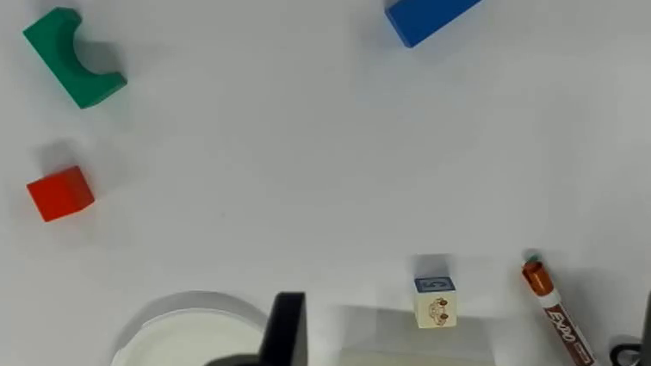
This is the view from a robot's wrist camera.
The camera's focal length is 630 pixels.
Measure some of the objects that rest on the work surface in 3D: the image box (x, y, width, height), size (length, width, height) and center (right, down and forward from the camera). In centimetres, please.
- green arch block: [23, 7, 104, 102], [6.3, 3.1, 3.4], [-17.0, -8.6, 45.5] cm
- red cube: [28, 166, 66, 56], [3.0, 3.0, 2.9], [-19.3, 0.7, 47.9] cm

